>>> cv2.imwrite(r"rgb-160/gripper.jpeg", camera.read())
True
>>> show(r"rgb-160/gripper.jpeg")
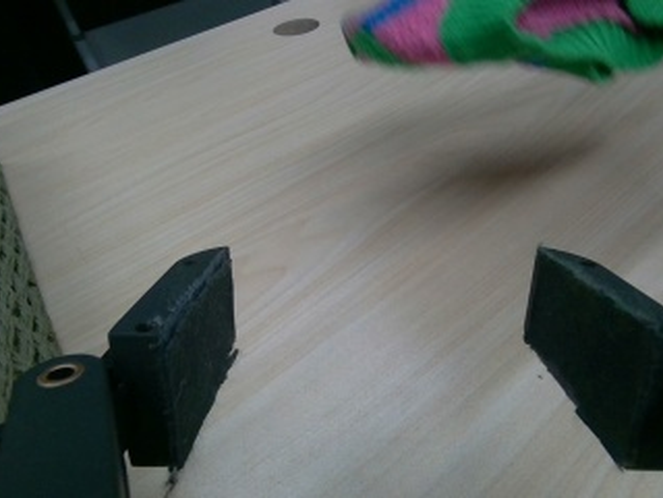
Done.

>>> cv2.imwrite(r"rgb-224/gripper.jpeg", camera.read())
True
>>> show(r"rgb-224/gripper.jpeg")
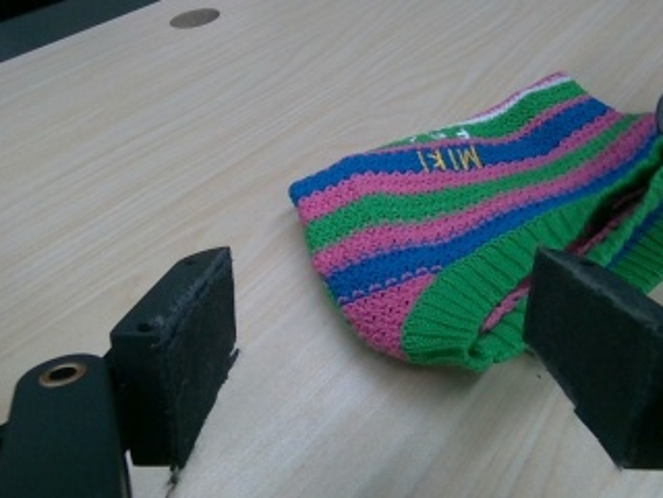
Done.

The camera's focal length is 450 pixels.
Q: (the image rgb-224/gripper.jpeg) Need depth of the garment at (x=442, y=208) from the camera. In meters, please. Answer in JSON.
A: {"result_m": 0.198}
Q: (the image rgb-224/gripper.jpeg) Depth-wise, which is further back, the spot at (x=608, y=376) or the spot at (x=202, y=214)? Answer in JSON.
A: {"result": "spot at (x=202, y=214)"}
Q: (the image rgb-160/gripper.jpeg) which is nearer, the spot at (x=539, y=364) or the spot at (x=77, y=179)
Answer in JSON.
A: {"result": "spot at (x=539, y=364)"}
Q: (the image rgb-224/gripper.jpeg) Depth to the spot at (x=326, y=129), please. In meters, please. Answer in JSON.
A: {"result_m": 0.283}
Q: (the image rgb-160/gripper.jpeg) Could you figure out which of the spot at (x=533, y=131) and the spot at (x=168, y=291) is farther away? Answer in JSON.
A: {"result": "spot at (x=533, y=131)"}
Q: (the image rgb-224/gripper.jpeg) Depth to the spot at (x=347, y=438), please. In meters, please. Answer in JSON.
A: {"result_m": 0.154}
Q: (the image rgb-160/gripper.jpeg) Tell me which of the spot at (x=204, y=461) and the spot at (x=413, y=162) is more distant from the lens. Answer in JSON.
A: {"result": "spot at (x=413, y=162)"}
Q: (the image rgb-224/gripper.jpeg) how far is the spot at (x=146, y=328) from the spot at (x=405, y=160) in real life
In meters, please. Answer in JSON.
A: {"result_m": 0.166}
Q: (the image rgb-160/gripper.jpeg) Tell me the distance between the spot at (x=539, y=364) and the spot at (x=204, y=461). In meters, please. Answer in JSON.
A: {"result_m": 0.135}
